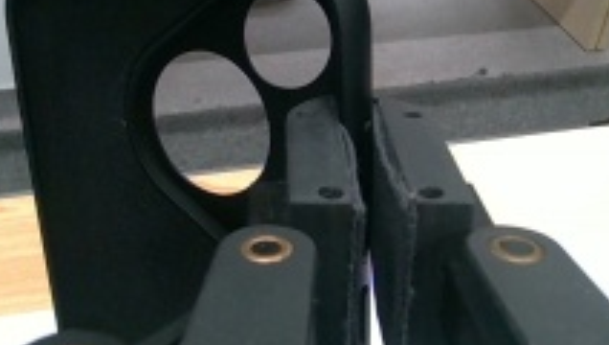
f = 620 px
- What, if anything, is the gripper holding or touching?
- Possibly the edge of the black object with round cutouts
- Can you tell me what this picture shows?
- A close-up view of a dark two-jaw gripper at a flat black object with round cutouts, with a light wood surface, a white surface and grey carpet behind.
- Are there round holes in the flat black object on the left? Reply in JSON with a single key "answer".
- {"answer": "yes"}
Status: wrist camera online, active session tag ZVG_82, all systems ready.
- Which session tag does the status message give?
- ZVG_82
- Depth of the black phone case at pixel (96, 145) from the viewer? A rough figure will do.
- 15 centimeters, roughly.
